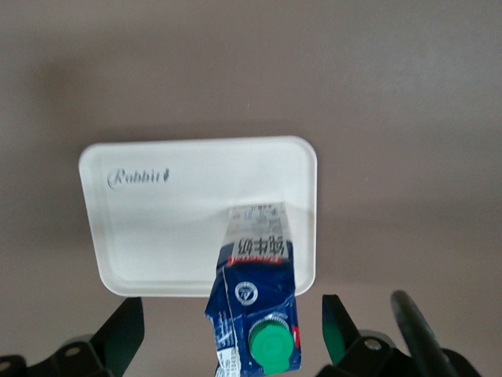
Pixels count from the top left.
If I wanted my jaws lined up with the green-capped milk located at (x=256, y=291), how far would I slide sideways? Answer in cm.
right: 1.4

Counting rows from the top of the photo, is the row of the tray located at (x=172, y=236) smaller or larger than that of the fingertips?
smaller

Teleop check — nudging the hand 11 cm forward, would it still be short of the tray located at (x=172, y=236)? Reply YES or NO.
YES

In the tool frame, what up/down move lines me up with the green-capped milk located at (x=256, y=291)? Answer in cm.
down: 2.1

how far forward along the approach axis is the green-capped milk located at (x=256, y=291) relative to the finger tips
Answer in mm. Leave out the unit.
55

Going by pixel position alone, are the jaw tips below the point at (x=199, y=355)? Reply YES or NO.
NO

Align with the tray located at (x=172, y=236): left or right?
left

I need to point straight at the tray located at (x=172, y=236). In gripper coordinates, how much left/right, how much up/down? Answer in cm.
left: 9.8; down: 3.5

